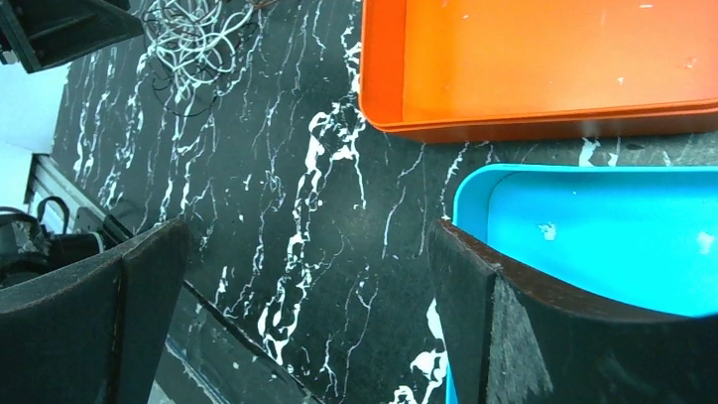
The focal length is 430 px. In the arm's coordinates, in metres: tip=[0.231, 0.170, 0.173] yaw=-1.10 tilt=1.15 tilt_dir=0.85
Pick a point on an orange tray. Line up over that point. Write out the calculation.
Orange tray: at (547, 36)
Going straight down, the gripper lands at: (475, 230)
Offset right in the picture ≈ 0.052 m
Offset up in the picture ≈ 0.111 m
Picture right, in the arm's axes = (cos(yaw), sin(yaw)) = (cos(-1.10), sin(-1.10)) = (0.454, -0.891)
Picture up, in the arm's axes = (-sin(yaw), cos(yaw)) = (0.891, 0.454)
Move = offset right · picture right + offset up · picture up = 0.052 · (0.454, -0.891) + 0.111 · (0.891, 0.454) = (0.123, 0.004) m
Goal = tip + move = (0.231, 0.170) + (0.123, 0.004) = (0.354, 0.174) m
Distance to move = √(0.123² + 0.004²) = 0.123 m
Lined up to begin with (within 0.02 m)? 0.123 ≥ 0.02, so no
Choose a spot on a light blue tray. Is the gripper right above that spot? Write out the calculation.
Light blue tray: at (632, 231)
Going straight down, the gripper lands at: (475, 230)
Offset right in the picture ≈ 0.083 m
Offset up in the picture ≈ -0.003 m
Picture right, in the arm's axes = (cos(yaw), sin(yaw)) = (cos(-1.10), sin(-1.10)) = (0.454, -0.891)
Picture up, in the arm's axes = (-sin(yaw), cos(yaw)) = (0.891, 0.454)
Move = offset right · picture right + offset up · picture up = 0.083 · (0.454, -0.891) + (-0.003) · (0.891, 0.454) = (0.035, -0.075) m
Goal = tip + move = (0.231, 0.170) + (0.035, -0.075) = (0.266, 0.095) m
Distance to move = √(0.035² + (-0.075)²) = 0.083 m
Lined up (within 0.02 m)? 0.083 ≥ 0.02, so no
